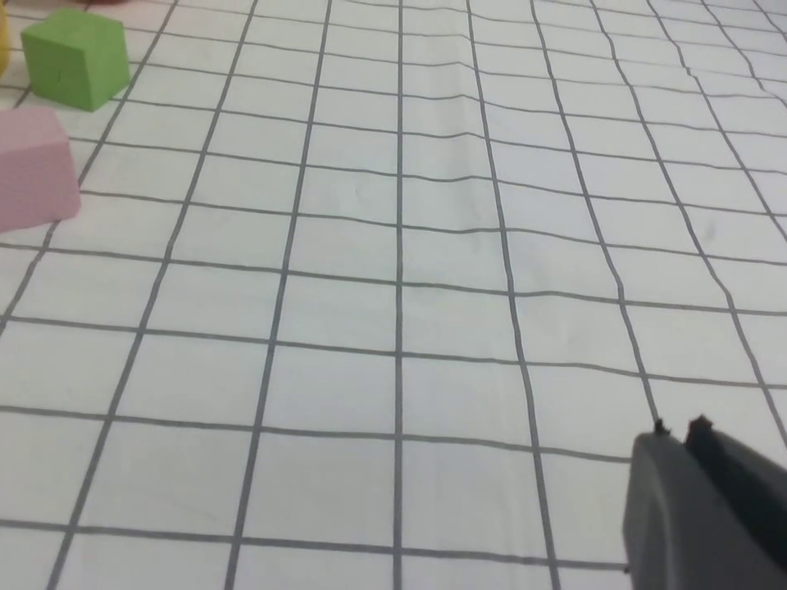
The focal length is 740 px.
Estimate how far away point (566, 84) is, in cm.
45.8
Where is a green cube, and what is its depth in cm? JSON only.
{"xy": [73, 43], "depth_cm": 35.5}
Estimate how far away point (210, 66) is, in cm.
42.3
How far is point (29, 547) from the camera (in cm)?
21.4
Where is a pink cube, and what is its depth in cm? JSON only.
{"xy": [15, 138], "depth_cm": 29.0}
